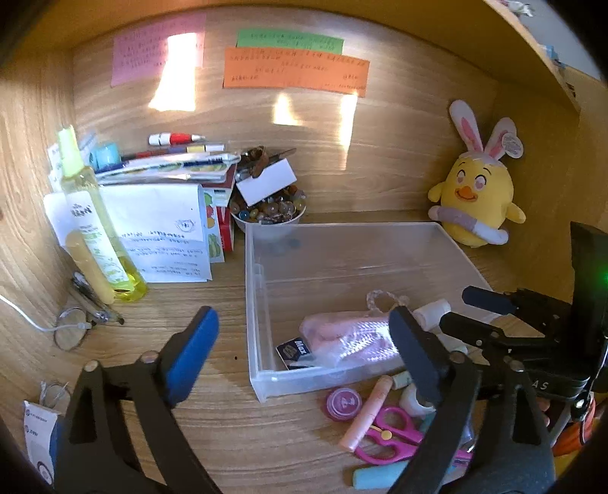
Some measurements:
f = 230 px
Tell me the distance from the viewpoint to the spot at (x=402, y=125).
13.3 inches.

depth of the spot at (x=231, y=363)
7.8 inches.

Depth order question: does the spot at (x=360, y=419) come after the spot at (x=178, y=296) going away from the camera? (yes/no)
No.

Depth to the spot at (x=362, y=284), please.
11.6 inches.

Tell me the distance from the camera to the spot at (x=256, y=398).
6.9 inches.

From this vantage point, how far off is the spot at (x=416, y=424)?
6.0 inches.

